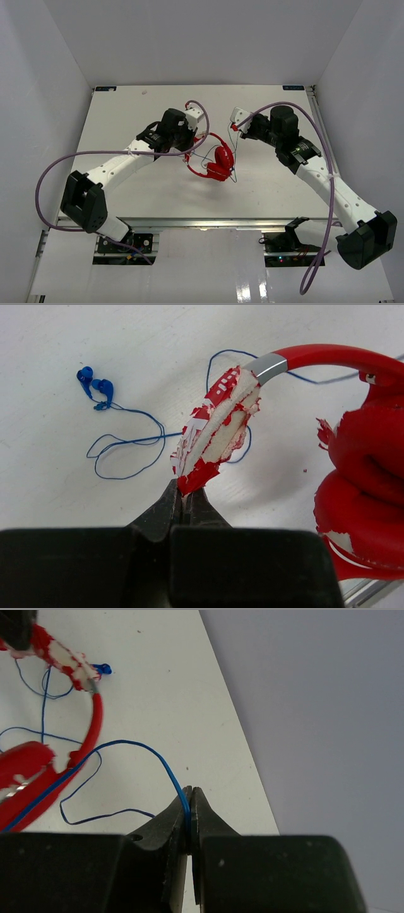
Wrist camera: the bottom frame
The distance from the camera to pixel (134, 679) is 454 mm.
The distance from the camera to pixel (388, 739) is 444 mm.
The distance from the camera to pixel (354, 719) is 468 mm.
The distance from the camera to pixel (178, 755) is 489 mm.
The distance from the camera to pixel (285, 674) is 529 mm.
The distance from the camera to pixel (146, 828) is 86 mm.
